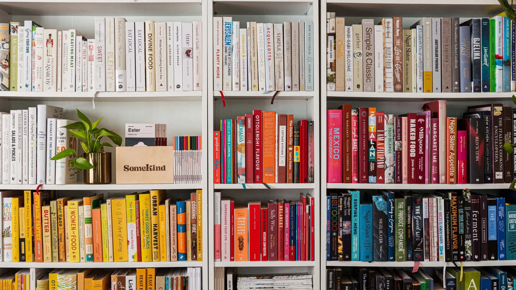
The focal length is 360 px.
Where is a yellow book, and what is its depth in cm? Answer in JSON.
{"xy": [155, 221], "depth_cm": 134.8}
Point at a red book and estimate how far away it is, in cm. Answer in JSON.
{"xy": [362, 145], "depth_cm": 132.4}
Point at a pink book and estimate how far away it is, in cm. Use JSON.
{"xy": [334, 146], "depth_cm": 132.8}
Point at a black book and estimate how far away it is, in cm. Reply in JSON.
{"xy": [509, 140], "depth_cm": 132.4}
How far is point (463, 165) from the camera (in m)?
1.325
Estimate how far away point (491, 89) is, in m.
1.341
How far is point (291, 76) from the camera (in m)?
1.342
